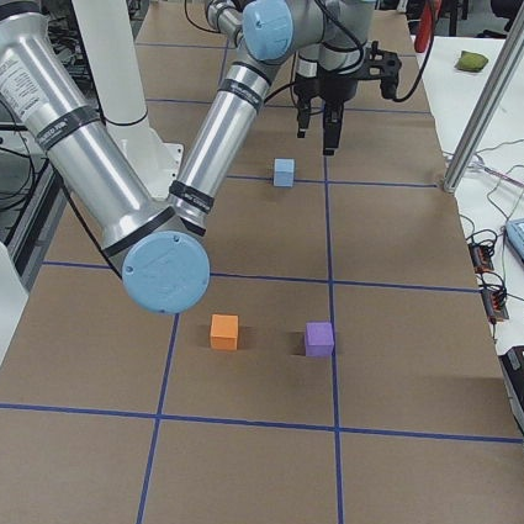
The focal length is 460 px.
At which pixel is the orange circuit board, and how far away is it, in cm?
(495, 300), 127.6 cm
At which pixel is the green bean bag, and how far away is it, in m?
(472, 62), 2.015 m
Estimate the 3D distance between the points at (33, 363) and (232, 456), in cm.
52.6
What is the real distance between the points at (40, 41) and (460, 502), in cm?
106.5
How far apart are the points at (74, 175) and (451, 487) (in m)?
0.915
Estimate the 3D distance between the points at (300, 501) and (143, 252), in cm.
62.8
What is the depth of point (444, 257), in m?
1.281
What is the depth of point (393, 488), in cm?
93.2
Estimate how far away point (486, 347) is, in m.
1.120
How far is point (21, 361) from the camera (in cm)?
109.3
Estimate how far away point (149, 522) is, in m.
0.897
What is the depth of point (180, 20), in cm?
206.5
